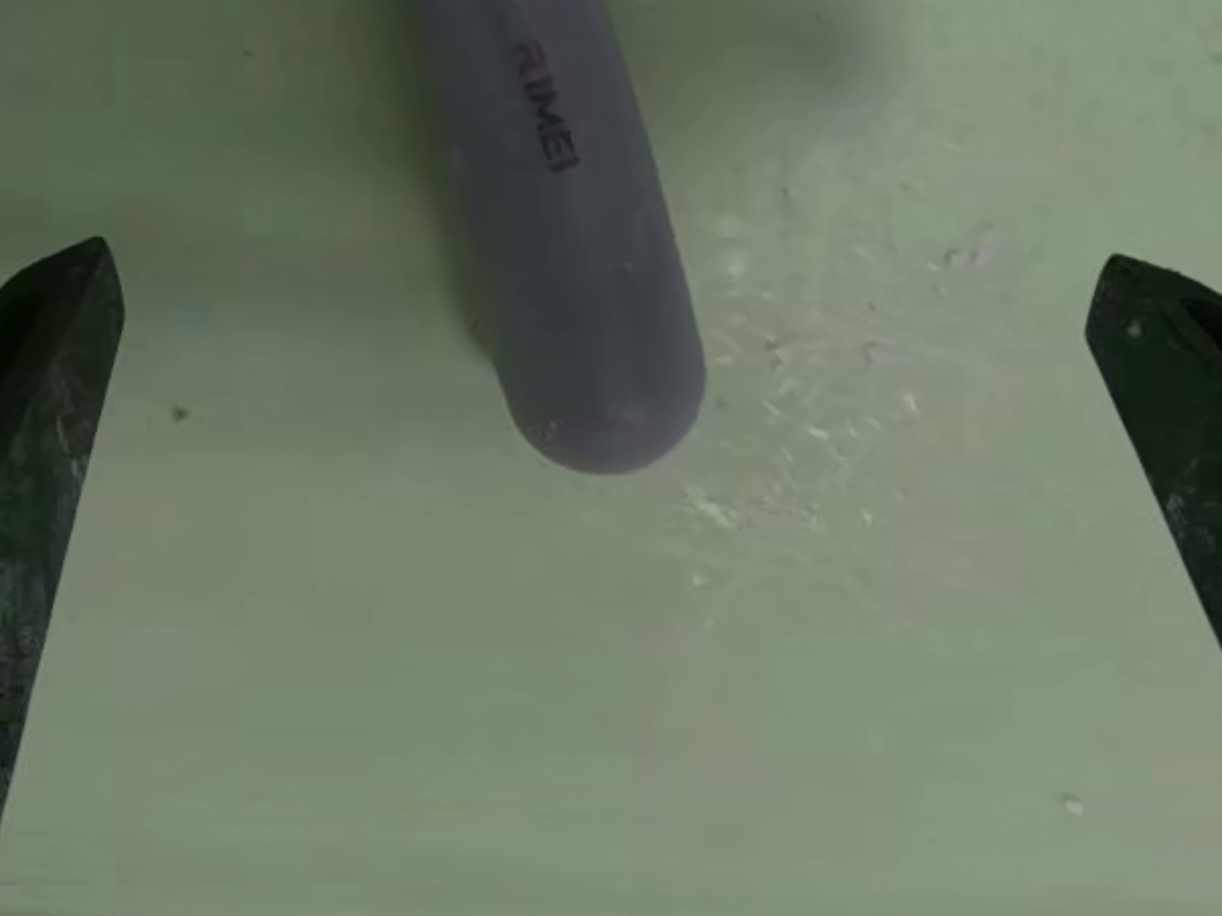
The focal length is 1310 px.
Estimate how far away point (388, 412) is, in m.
0.17
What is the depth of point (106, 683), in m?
0.17
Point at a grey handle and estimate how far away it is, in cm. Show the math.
Position in the image: (570, 230)
Edges: (441, 108), (622, 62)
Apparent size = √((622 − 441)² + (108 − 62)²) = 187 px
True size ≈ 2.0 cm
Depth = focal length × true size / apparent size = 1310 × 2.0 / 187 = 14.0 cm
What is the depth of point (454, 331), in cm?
16.4
